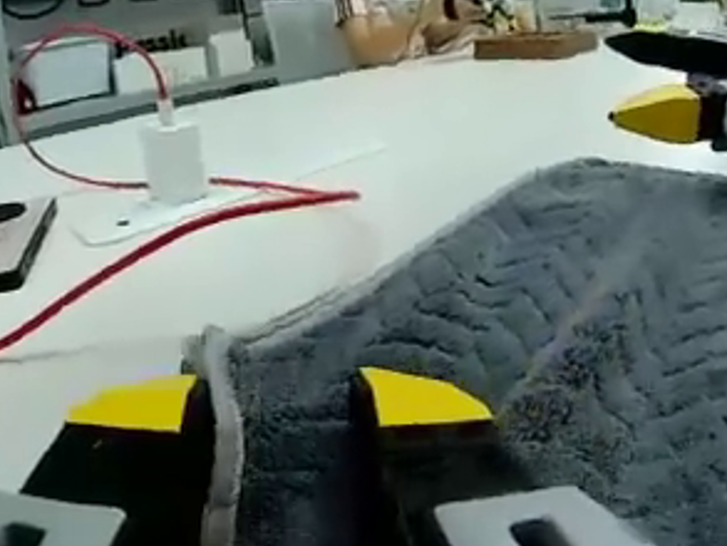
Find out if pixel 561,68 is farther than 1.2 m from the camera
no

Okay, pixel 482,301 versus pixel 681,105: which one's closer to the camera?
pixel 482,301

Say which is more distant from the camera: pixel 668,251 or pixel 88,26.
pixel 88,26

what is distance between pixel 561,68 and pixel 281,140
0.673 m

What is the distance between the camera and pixel 653,383?
0.135 m

